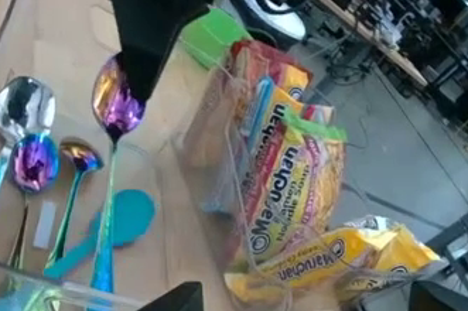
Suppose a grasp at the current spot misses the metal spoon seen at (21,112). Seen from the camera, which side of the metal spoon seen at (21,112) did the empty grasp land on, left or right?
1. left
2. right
2
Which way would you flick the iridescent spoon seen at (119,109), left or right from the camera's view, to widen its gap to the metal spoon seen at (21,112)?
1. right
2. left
1
